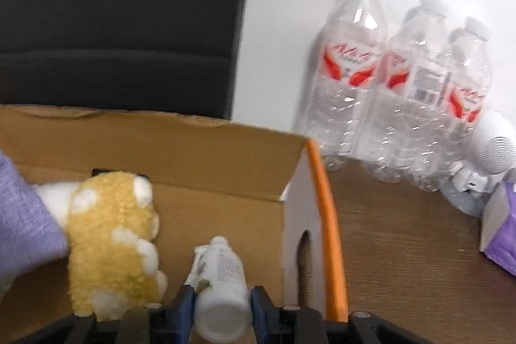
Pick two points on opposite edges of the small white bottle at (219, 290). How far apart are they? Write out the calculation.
Actual span ~ 2.2 cm
Opposite edges: (197, 295), (247, 286)
Span in the image = sqrt((247 - 197)**2 + (295 - 286)**2) = 51 px
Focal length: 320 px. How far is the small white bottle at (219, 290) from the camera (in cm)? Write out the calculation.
Distance = focal length * actual span / span in the image = 320 * 2.2 / 51 = 13.8 cm
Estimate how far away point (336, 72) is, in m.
0.270
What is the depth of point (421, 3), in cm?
22.9
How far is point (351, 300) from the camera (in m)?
0.221
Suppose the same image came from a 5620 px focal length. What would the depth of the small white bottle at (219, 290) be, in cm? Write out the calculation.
Distance = focal length * actual span / span in the image = 5620 * 2.2 / 51 = 242.4 cm
